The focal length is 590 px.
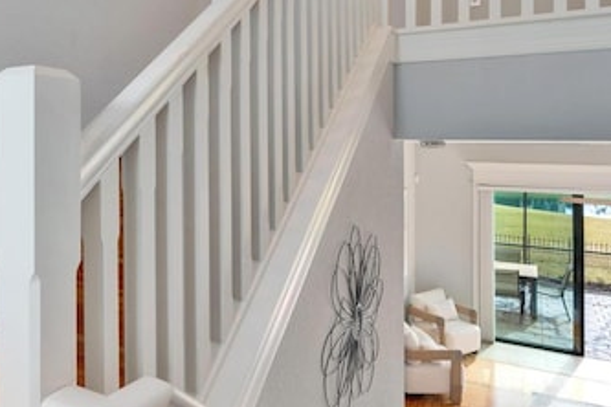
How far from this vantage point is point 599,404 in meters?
6.21

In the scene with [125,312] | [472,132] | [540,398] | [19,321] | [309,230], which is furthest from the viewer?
[540,398]

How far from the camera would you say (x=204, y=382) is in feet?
3.54

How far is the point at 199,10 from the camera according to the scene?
118 inches

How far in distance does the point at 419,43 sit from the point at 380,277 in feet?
2.88

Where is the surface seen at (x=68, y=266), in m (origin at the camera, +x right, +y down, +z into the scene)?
(-0.30, 0.08, 0.71)

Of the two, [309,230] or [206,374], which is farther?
[309,230]

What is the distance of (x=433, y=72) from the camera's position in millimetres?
2302

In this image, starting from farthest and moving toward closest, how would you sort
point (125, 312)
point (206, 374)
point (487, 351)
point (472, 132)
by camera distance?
point (487, 351), point (472, 132), point (206, 374), point (125, 312)

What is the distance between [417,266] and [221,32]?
24.5 feet

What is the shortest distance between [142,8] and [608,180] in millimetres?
5733

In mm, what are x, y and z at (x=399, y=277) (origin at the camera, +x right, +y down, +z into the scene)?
(380, 317, 2494)

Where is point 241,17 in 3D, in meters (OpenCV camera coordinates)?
(-0.14, -0.37, 1.24)

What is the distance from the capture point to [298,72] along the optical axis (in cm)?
161

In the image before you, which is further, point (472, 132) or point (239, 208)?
point (472, 132)

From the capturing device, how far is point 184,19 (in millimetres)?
2822

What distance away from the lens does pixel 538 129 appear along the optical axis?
2.16 m

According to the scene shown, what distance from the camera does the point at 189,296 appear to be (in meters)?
1.10

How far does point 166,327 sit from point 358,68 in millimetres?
1304

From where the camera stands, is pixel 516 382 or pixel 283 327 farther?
pixel 516 382

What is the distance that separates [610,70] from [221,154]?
1.50m

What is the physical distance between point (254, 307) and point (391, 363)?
4.33 feet

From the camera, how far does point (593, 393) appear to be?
6.51m
